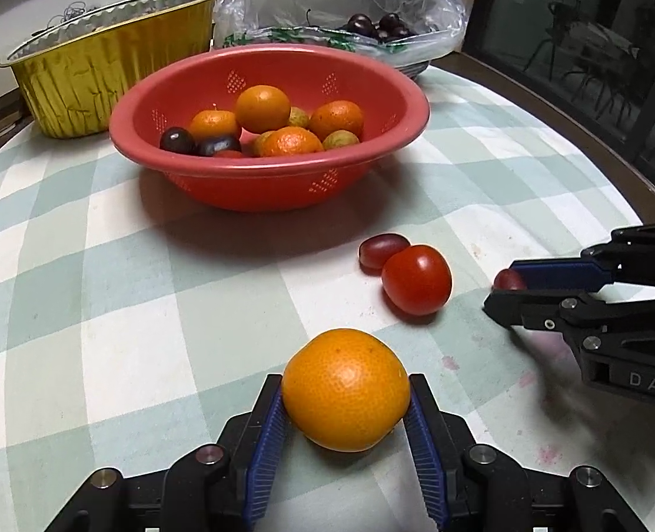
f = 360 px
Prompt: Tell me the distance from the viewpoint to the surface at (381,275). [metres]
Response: 0.17 m

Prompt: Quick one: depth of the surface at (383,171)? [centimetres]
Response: 24 cm

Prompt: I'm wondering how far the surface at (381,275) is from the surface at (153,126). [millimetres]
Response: 177 mm

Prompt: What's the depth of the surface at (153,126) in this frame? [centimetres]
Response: 21 cm

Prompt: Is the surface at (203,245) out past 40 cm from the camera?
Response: no

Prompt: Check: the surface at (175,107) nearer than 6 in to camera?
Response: no

